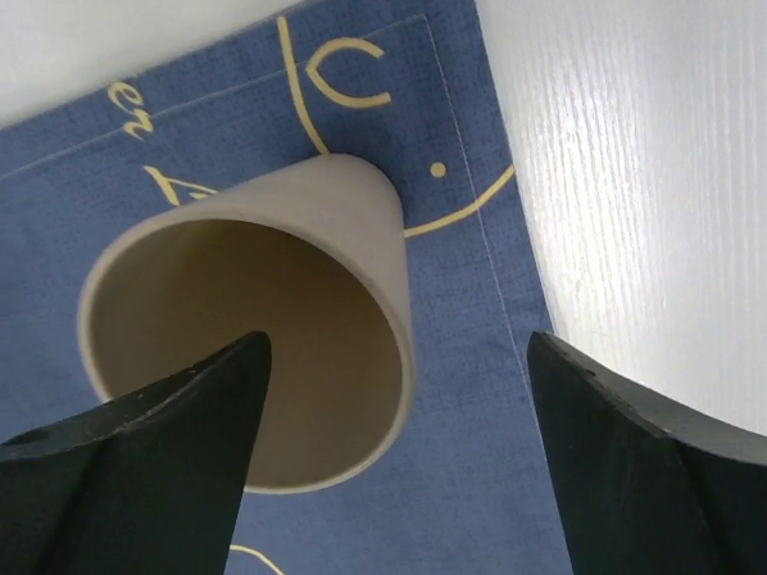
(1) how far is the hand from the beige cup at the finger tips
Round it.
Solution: 0.10 m
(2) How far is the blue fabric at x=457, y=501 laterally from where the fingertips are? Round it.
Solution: Right by 0.03 m
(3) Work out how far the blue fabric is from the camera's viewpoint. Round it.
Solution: 0.31 m
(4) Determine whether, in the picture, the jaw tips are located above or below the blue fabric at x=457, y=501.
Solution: Above
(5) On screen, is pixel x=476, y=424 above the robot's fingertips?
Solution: No
